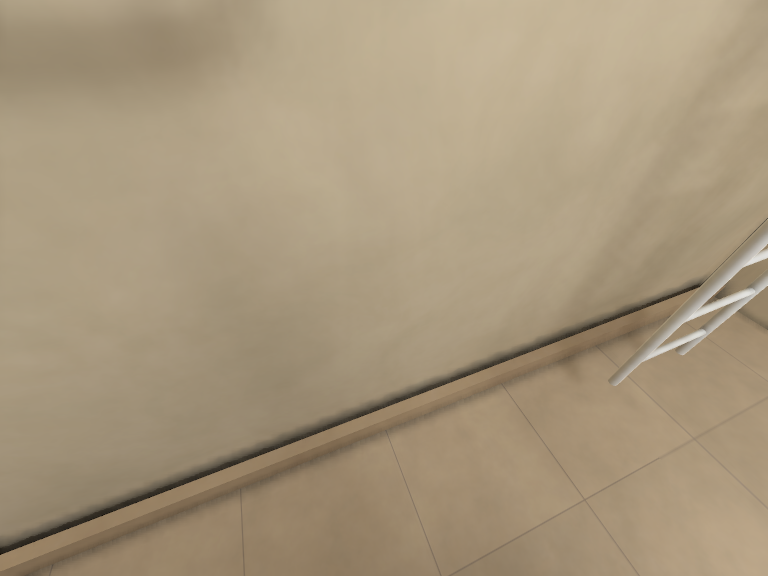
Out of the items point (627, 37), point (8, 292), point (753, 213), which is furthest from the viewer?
point (753, 213)

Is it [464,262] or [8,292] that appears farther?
[464,262]

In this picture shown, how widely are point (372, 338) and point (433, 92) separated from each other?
58.5 centimetres

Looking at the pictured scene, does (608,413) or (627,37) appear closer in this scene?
(627,37)

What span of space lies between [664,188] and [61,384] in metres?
1.515

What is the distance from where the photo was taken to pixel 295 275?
60.6cm

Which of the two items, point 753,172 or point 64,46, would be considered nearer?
point 64,46

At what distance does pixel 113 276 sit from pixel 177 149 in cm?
23.6

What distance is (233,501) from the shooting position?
37.78 inches

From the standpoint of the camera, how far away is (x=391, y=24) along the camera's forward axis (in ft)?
1.302

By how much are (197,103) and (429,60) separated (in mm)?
318

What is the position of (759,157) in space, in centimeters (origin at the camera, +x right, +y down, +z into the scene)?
(117.5, -40.8, 96.0)

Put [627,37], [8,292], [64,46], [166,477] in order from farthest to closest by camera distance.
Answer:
[166,477] > [627,37] > [8,292] > [64,46]

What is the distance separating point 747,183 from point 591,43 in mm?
1040

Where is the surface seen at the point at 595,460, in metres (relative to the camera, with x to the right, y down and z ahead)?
(0.712, 0.580, 1.033)

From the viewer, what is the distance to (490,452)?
3.456 ft

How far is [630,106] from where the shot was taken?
0.633 m

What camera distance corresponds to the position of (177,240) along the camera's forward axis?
47.8cm

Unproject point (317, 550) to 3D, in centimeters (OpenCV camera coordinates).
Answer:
(-18.9, 74.8, 87.4)

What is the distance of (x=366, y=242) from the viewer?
0.616 m

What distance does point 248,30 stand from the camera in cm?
35.2

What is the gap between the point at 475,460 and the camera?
1.036 m

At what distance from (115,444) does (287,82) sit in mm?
901
